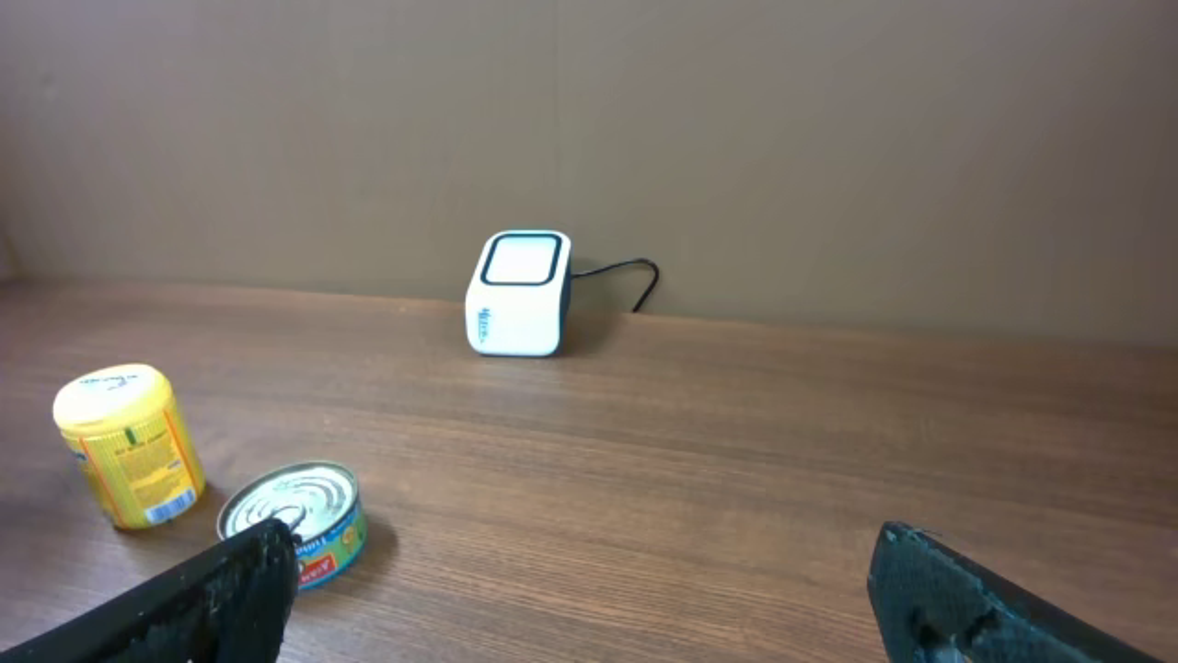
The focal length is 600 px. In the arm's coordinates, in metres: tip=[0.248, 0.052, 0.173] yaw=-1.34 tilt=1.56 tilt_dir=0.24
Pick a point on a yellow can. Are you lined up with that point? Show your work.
Yellow can: at (116, 411)
Going straight down, the gripper lands: below the picture
Gap right in the picture ≈ -0.272 m
Gap up in the picture ≈ 0.210 m
Picture right, in the arm's axes = (cos(yaw), sin(yaw)) = (cos(-1.34), sin(-1.34)) = (0.229, -0.973)
Picture up, in the arm's axes = (-sin(yaw), cos(yaw)) = (0.973, 0.229)
Move = gap right · picture right + gap up · picture up = -0.272 · (0.229, -0.973) + 0.210 · (0.973, 0.229) = (0.142, 0.313) m
Goal = tip + move = (0.248, 0.052) + (0.142, 0.313) = (0.390, 0.365) m
Distance to move = √(0.142² + 0.313²) = 0.344 m
Lined up (within 0.02 m)? 0.344 ≥ 0.02, so no
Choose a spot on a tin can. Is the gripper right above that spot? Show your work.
Tin can: at (304, 496)
Going straight down, the gripper lands: below the picture
Gap right in the picture ≈ -0.167 m
Gap up in the picture ≈ 0.194 m
Picture right, in the arm's axes = (cos(yaw), sin(yaw)) = (cos(-1.34), sin(-1.34)) = (0.229, -0.973)
Picture up, in the arm's axes = (-sin(yaw), cos(yaw)) = (0.973, 0.229)
Move = gap right · picture right + gap up · picture up = -0.167 · (0.229, -0.973) + 0.194 · (0.973, 0.229) = (0.151, 0.207) m
Goal = tip + move = (0.248, 0.052) + (0.151, 0.207) = (0.399, 0.259) m
Distance to move = √(0.151² + 0.207²) = 0.256 m
Lined up (within 0.02 m)? 0.256 ≥ 0.02, so no
